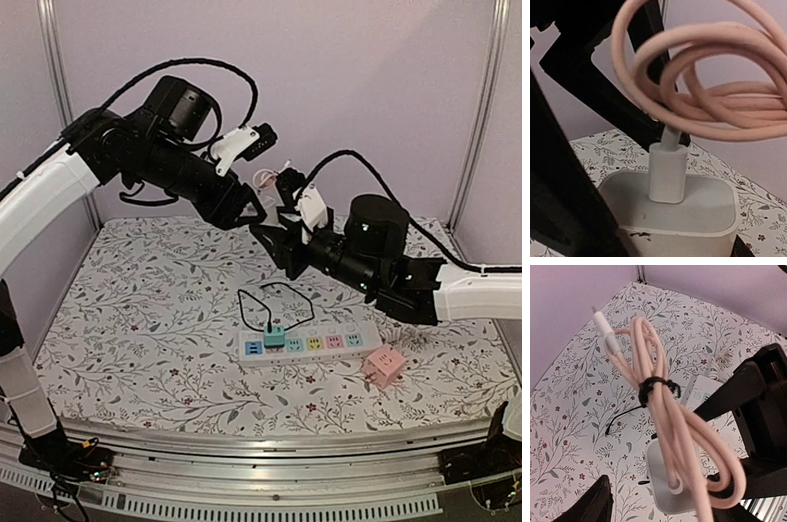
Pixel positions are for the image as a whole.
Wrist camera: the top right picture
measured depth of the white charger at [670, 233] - 0.069m
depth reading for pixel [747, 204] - 0.581m
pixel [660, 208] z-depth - 0.077m
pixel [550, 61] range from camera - 0.118m
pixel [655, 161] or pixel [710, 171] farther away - pixel [710, 171]
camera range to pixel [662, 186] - 0.079m
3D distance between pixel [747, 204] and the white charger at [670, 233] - 0.567m
